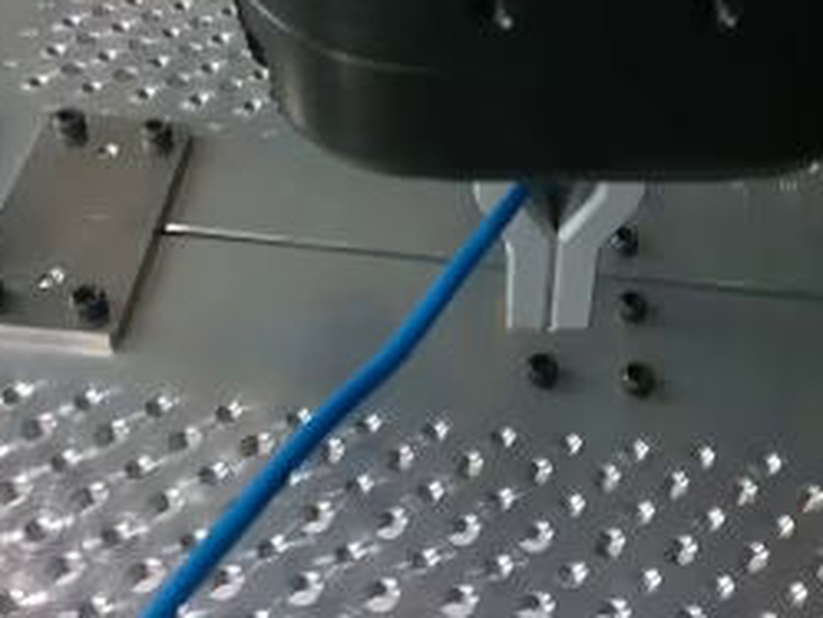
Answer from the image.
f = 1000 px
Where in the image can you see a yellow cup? I don't see any yellow cup in this image.
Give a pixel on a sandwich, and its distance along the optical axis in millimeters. I don't see the sandwich anywhere in the frame.
